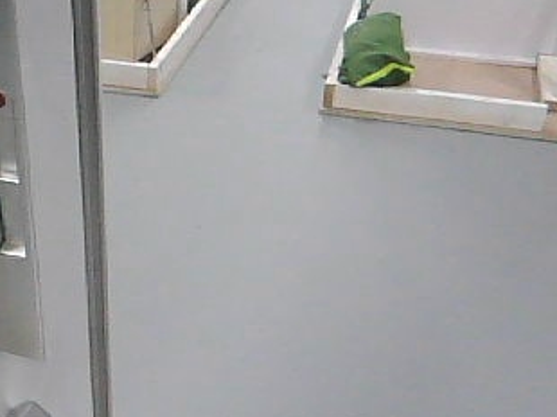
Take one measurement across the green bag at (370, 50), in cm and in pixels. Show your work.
Real size ≈ 17.4 cm
Endpoints: (344, 52), (405, 48)
Size in pixels = √((405 - 344)² + (52 - 48)²) = 61 px
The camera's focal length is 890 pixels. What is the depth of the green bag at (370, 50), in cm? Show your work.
Depth = focal length × real size / size in pixels = 890 × 17.4 / 61 = 253.9 cm
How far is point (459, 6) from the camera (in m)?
2.81
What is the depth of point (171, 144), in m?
2.37
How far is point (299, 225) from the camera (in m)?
2.05
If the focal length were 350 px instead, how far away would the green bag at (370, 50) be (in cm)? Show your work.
Depth = focal length × real size / size in pixels = 350 × 17.4 / 61 = 99.8 cm
